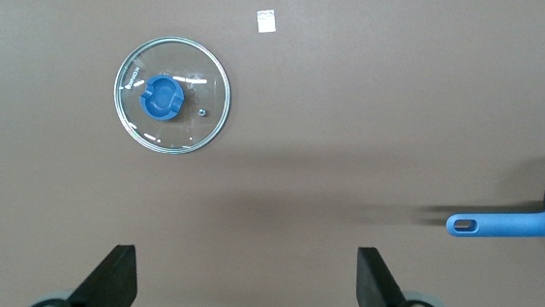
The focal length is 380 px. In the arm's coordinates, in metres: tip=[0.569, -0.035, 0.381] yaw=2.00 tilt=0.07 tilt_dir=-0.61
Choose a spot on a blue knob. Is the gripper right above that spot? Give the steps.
Blue knob: pixel (163, 98)
Going straight down, the gripper lands at: (281, 122)
Gap right in the picture ~ -0.158 m
Gap up in the picture ~ 0.041 m
Picture right, in the arm's axes = (cos(yaw), sin(yaw)) = (cos(2.00), sin(2.00)) = (-0.416, 0.909)
Picture up, in the arm's axes = (-sin(yaw), cos(yaw)) = (-0.909, -0.416)
Move = gap right * picture right + gap up * picture up = -0.158 * (-0.416, 0.909) + 0.041 * (-0.909, -0.416) = (0.028, -0.161) m
Goal = tip + move = (0.569, -0.035) + (0.028, -0.161) = (0.597, -0.196) m
Distance to move = sqrt(0.028**2 + (-0.161)**2) = 0.163 m
Lined up (within 0.02 m)? 0.163 >= 0.02, so no
